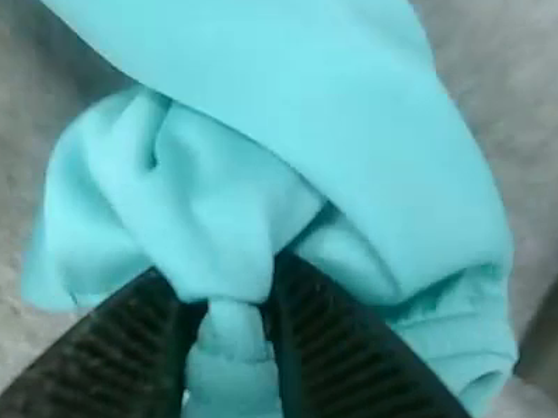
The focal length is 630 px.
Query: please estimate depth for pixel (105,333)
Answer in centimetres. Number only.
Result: 10.5
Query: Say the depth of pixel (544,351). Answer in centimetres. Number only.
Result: 24.1
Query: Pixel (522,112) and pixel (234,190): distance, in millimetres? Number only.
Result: 142
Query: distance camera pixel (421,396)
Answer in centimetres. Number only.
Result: 9.4
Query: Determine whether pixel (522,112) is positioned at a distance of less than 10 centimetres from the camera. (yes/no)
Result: No.
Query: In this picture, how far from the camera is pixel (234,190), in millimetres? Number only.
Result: 133
